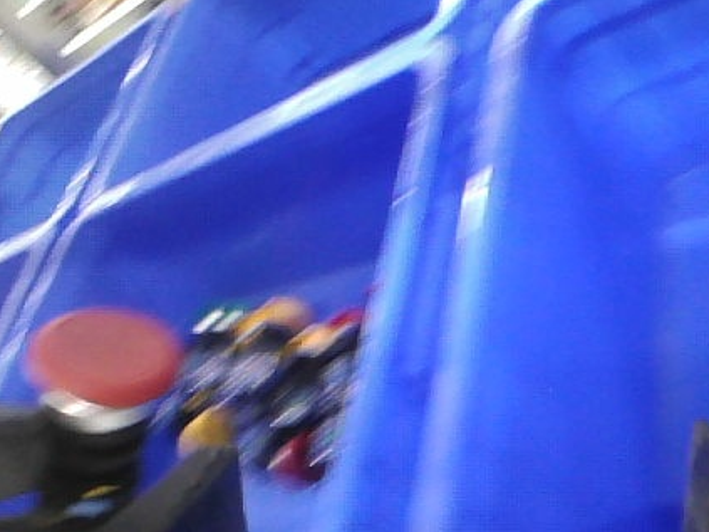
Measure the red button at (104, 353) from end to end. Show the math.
Actual span ~ 3.8 cm
Edges: (36, 334), (174, 374)
Span in pixels = sqrt((174 - 36)**2 + (374 - 334)**2) = 144 px
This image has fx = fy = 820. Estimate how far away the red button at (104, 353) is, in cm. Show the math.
Depth = focal length * actual span / span in pixels = 820 * 3.8 / 144 = 21.6 cm
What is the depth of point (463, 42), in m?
0.49
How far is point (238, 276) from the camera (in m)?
0.74
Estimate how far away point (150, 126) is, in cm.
79.0
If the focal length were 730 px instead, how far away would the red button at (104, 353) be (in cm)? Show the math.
Depth = focal length * actual span / span in pixels = 730 * 3.8 / 144 = 19.3 cm
